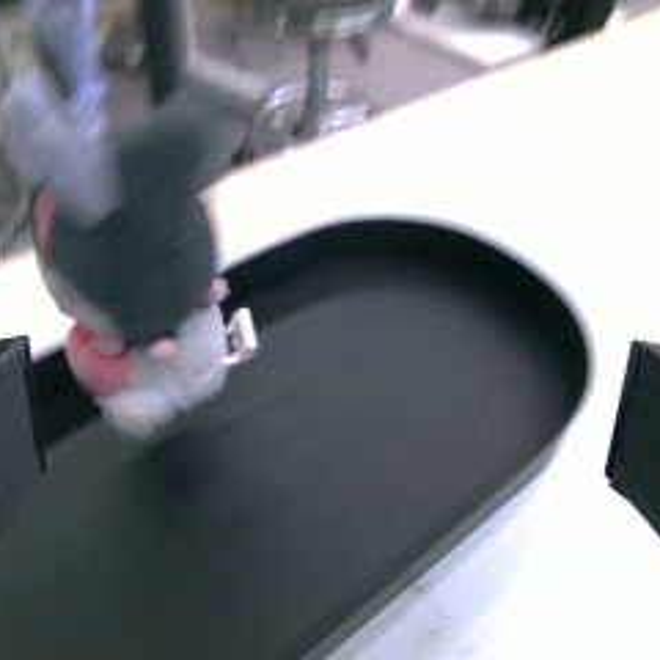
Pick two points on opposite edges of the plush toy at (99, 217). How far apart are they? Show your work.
True size ≈ 4.7 cm
Endpoints: (34, 223), (204, 209)
Size in pixels = √((204 - 34)² + (223 - 209)²) = 171 px
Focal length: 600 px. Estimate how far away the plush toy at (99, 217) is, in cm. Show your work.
Depth = focal length × true size / size in pixels = 600 × 4.7 / 171 = 16.5 cm
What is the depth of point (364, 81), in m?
2.00
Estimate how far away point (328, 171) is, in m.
0.43
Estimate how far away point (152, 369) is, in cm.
19.3
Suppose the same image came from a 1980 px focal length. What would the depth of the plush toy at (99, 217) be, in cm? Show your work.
Depth = focal length × true size / size in pixels = 1980 × 4.7 / 171 = 54.4 cm
